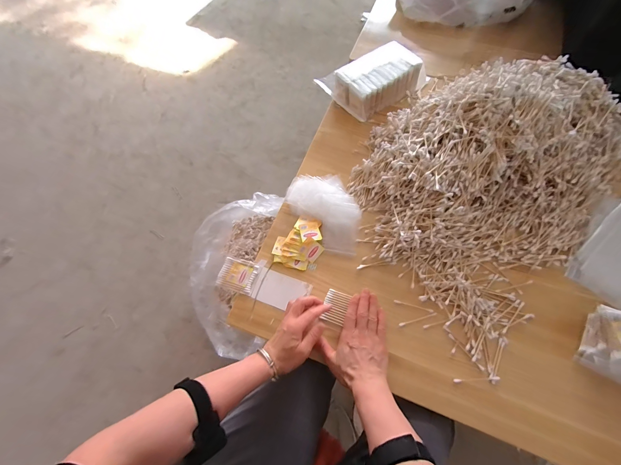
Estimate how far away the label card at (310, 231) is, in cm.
53.2
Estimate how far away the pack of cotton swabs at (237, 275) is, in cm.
52.1
